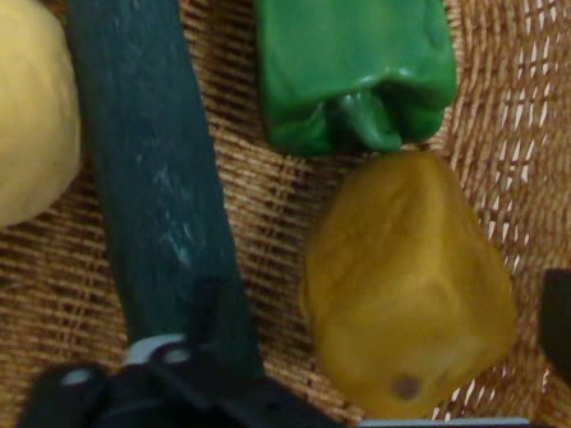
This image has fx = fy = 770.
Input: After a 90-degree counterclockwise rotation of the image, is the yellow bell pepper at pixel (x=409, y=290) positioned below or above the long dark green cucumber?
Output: Above.
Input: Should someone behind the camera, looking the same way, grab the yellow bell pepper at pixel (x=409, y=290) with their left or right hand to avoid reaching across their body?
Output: Right.
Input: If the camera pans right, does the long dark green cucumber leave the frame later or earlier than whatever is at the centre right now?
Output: Earlier.
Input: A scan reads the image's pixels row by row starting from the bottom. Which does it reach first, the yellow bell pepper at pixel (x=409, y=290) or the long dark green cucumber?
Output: The yellow bell pepper.
